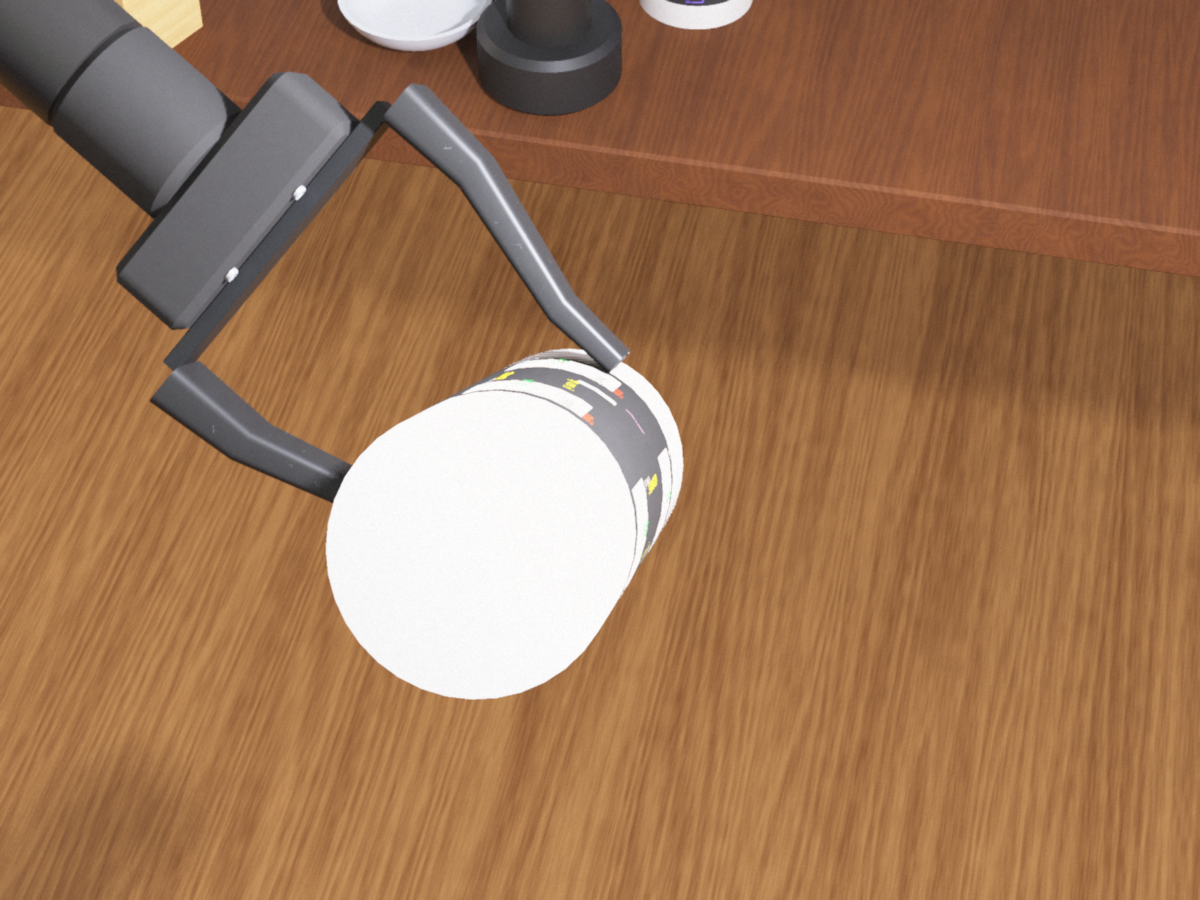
<question>Guess how far the spot at pixel (390, 635) is from the lens. No need to be exact.</question>
<answer>614 millimetres.</answer>
<question>How distant is the bottle located at (503, 523) from the spot at pixel (519, 468)? No need to be exact.</question>
<answer>15 millimetres.</answer>
<question>Is the bottle located at (503, 523) nearer to the point the photo was taken from than the spot at pixel (599, 132)? Reply YES or NO.</question>
<answer>YES.</answer>
<question>What distance separates the spot at pixel (722, 571) from the camera? No need to be exact.</question>
<answer>2127 millimetres.</answer>
<question>What's the distance to the spot at pixel (599, 172) from the camera position? No need to be exact.</question>
<answer>1228 millimetres.</answer>
<question>Compare the depth of the spot at pixel (193, 408) and the spot at pixel (519, 468); which is closer to the camera?</question>
<answer>The spot at pixel (519, 468).</answer>
<question>Depth estimate for the spot at pixel (529, 112), please. No need to be exact.</question>
<answer>1230 millimetres.</answer>
